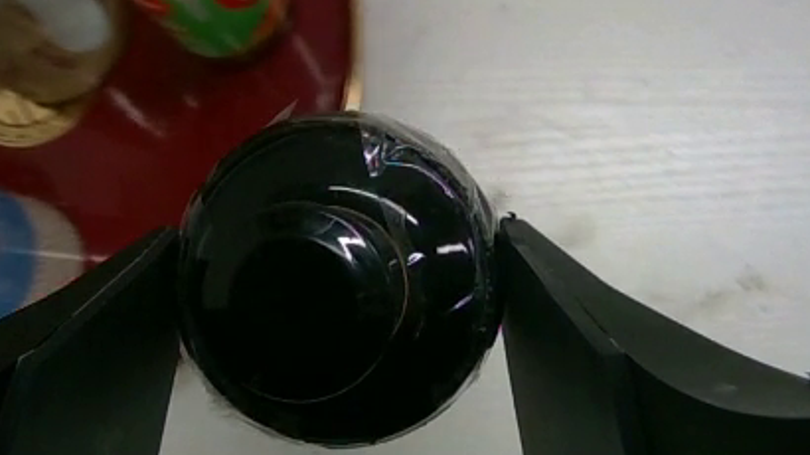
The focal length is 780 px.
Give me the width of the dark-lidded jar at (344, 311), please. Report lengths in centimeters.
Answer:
Approximately 5.1 cm.
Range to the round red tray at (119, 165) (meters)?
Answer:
0.323 m, roughly.
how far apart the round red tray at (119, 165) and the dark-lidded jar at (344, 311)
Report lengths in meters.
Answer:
roughly 0.230 m
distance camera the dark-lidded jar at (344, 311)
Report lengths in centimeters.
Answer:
Roughly 11.6 cm.
